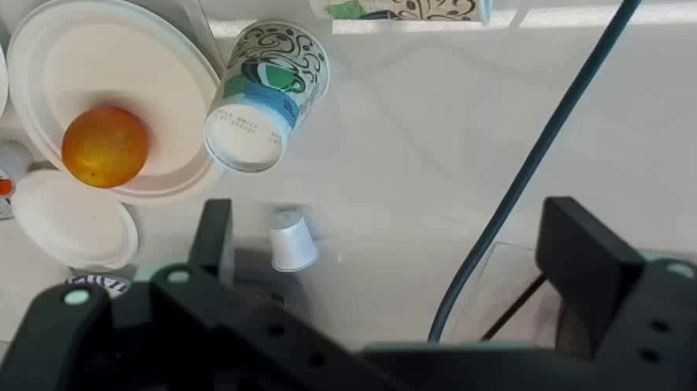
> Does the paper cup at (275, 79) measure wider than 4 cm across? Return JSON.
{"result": true}
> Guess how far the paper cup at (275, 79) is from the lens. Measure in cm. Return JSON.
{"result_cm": 41.6}
